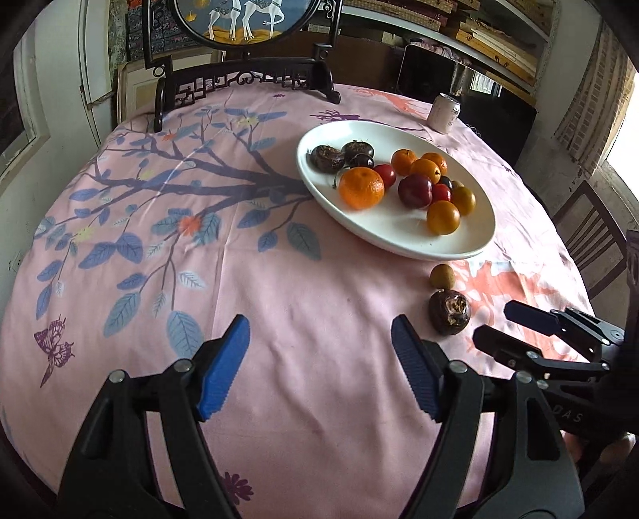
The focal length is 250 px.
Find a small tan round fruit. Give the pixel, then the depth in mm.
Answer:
(442, 276), 198 mm

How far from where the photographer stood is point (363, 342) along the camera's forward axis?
17.1cm

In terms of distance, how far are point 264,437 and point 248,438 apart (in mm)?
11

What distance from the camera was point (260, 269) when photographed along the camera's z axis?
195mm

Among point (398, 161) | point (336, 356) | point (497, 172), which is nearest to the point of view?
point (336, 356)

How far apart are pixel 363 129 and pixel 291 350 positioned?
1.036 feet

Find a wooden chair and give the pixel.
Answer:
(592, 236)

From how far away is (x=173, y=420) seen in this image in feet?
0.158

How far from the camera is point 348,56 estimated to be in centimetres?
88.0

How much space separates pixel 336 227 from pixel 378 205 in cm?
5.7

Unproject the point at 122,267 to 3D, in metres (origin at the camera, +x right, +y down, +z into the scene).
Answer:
(-0.182, 0.013, 0.172)

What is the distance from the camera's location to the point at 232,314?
0.168m

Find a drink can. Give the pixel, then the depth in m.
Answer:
(444, 112), 0.433 m

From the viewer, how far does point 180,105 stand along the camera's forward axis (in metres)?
0.375

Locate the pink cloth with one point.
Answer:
(199, 260)

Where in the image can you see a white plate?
(398, 236)

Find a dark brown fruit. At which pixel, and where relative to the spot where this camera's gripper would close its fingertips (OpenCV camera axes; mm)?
(450,311), offset (106, 12, 45)

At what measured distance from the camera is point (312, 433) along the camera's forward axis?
12.7cm

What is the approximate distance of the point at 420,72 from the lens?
6.782 feet

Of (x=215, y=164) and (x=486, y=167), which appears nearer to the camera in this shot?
(x=215, y=164)

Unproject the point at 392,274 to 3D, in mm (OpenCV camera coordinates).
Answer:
(65, 19, 212)

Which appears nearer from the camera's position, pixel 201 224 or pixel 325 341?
pixel 325 341

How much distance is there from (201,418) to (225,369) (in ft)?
0.086
